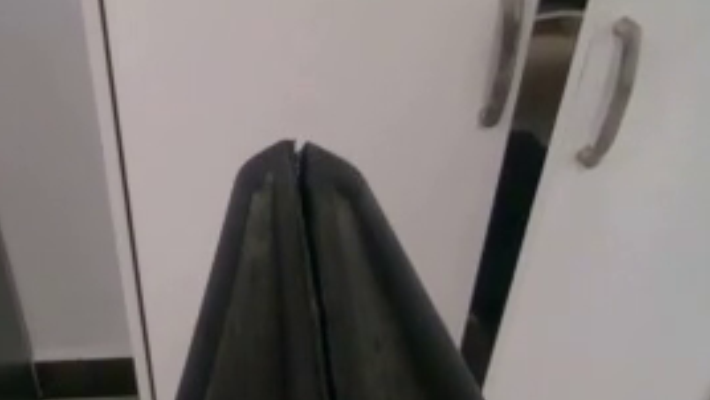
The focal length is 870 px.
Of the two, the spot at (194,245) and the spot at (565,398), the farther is the spot at (565,398).
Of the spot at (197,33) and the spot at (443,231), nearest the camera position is the spot at (197,33).
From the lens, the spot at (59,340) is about 40 inches away.
